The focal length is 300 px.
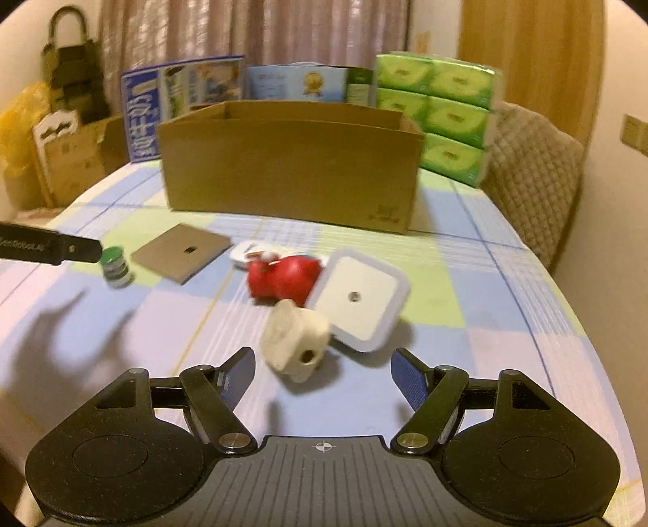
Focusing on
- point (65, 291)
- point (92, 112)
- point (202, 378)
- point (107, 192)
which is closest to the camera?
point (202, 378)

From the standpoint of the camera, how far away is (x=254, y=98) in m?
0.60

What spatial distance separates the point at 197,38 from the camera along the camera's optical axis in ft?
3.70

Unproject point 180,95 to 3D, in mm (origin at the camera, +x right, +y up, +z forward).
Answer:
(-302, 389, 495)

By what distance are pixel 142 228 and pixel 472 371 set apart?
412 mm

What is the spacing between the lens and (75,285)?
249 millimetres

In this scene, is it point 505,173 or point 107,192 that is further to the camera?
point 505,173

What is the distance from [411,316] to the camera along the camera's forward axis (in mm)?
254

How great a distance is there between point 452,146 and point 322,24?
3.819ft

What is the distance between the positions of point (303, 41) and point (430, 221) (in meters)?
1.37

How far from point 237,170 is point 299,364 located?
26.4cm

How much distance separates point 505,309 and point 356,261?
0.565 ft

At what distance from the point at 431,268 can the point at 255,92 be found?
0.57m

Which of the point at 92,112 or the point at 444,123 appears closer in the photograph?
the point at 444,123

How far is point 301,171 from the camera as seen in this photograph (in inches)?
13.11

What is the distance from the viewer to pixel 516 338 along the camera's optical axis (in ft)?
0.77

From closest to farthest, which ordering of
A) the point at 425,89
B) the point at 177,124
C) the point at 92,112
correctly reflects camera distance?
the point at 177,124
the point at 425,89
the point at 92,112

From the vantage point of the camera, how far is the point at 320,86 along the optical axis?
1.659ft

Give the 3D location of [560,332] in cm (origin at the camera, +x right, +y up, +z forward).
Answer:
(24.3, -5.3, 23.8)

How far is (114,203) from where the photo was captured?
1.349 feet

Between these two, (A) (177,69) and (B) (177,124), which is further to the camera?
(A) (177,69)

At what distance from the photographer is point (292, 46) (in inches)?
47.16

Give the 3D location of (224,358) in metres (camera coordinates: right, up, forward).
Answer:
(-0.072, -0.056, 0.206)
